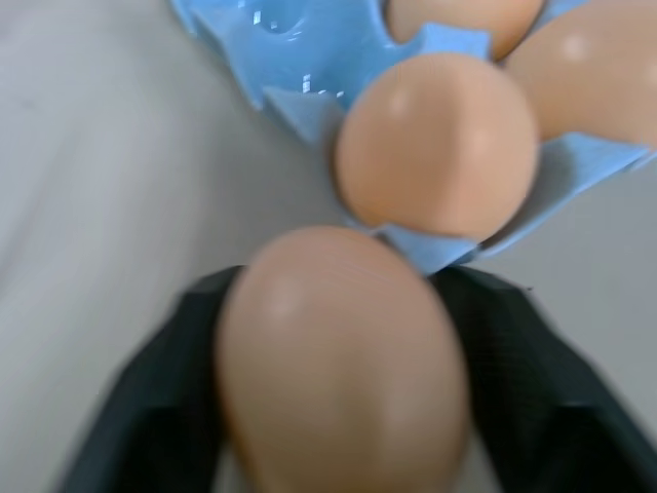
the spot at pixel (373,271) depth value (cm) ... 7
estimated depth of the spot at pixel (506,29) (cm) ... 11
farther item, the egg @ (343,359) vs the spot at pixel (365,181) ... spot at pixel (365,181)
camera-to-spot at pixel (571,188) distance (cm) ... 8
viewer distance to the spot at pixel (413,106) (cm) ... 7
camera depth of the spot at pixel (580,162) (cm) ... 9
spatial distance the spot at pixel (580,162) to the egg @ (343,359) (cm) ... 7
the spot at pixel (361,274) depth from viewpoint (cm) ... 7
